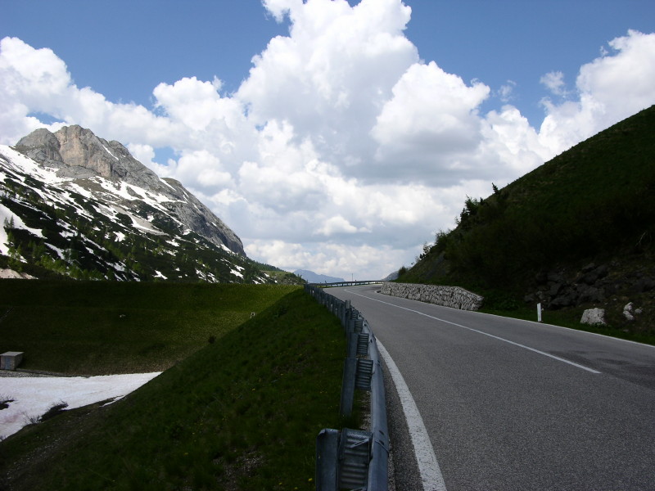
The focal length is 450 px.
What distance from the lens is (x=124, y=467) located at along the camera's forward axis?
8266 mm

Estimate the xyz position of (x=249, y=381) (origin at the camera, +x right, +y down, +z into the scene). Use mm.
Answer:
(-1848, 3222, 10594)

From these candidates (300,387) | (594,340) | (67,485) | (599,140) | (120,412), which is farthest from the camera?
(599,140)

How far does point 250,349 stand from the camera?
17.0m

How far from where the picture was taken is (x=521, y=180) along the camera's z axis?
39.2m

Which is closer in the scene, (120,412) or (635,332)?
(635,332)

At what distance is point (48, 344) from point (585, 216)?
42541 millimetres

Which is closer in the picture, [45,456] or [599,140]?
[45,456]

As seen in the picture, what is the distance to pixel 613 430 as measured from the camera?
15.5 feet

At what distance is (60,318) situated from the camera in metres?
43.9

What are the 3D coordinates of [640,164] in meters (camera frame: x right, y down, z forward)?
(18.30, -4.71, 26.19)

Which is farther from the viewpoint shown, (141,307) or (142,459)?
(141,307)

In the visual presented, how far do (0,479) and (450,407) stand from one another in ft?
51.4

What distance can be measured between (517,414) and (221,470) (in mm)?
3632

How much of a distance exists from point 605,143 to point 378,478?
38659 millimetres

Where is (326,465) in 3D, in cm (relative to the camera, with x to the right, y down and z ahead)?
(-1, 128, 260)

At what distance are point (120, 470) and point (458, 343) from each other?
308 inches

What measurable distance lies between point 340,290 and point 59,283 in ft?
107

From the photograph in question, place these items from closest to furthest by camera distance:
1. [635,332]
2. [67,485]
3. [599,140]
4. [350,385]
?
[350,385], [67,485], [635,332], [599,140]

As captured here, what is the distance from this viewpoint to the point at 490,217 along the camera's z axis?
32188 millimetres

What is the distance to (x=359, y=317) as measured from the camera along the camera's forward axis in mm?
11039

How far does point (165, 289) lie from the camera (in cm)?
5547

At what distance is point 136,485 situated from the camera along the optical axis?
6449 millimetres
